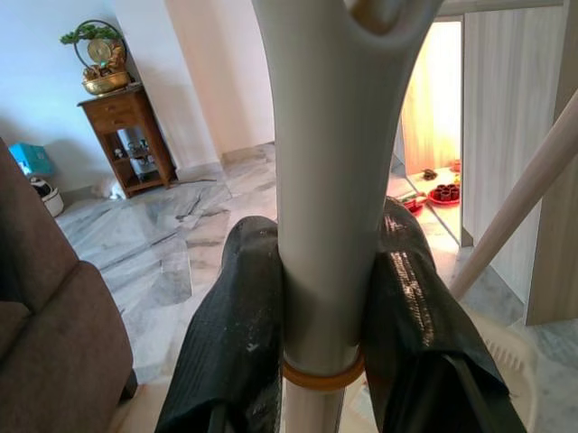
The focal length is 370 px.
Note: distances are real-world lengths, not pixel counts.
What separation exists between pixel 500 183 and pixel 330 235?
1.012 metres

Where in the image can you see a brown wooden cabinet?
(125, 134)

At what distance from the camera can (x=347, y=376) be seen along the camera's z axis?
87 mm

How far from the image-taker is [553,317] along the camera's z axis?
3.084 feet

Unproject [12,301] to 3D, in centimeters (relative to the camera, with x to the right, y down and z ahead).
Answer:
(-58.3, 18.0, 75.7)

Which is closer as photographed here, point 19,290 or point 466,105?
point 19,290

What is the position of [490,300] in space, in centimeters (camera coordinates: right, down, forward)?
(56.8, 24.6, 104.9)

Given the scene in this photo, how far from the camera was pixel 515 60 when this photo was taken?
0.772 m

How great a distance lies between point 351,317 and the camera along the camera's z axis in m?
0.080

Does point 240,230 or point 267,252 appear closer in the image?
point 267,252

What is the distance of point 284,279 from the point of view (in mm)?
76

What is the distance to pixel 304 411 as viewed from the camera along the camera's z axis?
0.344 ft

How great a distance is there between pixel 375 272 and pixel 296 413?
57 mm

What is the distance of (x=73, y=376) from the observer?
796 mm

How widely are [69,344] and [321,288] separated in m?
0.919

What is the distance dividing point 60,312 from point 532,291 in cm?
110.1

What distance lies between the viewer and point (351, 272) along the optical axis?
0.246ft

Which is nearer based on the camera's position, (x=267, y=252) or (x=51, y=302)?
(x=267, y=252)
